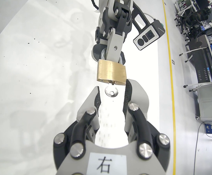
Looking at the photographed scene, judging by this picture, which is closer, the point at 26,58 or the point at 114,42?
the point at 114,42

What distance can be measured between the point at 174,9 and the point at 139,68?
5527mm

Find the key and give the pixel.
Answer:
(111, 91)

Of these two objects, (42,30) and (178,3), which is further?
(178,3)

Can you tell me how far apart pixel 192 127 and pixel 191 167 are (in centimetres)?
85.0

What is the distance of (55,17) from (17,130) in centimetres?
33.9

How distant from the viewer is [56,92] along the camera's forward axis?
24.2cm

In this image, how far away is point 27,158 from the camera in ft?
0.603

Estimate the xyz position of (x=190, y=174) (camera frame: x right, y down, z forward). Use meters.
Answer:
(1.737, 1.783, 1.611)

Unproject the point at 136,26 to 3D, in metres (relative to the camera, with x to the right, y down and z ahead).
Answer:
(0.075, -0.150, 0.217)

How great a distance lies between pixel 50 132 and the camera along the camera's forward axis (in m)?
0.215

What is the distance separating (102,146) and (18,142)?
201 millimetres

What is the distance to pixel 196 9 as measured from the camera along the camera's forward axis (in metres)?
3.079

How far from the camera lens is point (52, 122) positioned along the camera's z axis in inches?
8.75

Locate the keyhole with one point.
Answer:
[111, 83]

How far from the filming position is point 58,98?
24.1cm

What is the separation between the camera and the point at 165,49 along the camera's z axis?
2236mm

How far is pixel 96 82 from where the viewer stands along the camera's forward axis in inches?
11.71

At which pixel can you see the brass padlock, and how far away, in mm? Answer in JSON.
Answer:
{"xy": [111, 72], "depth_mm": 135}

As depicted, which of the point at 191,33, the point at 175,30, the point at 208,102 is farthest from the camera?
the point at 191,33
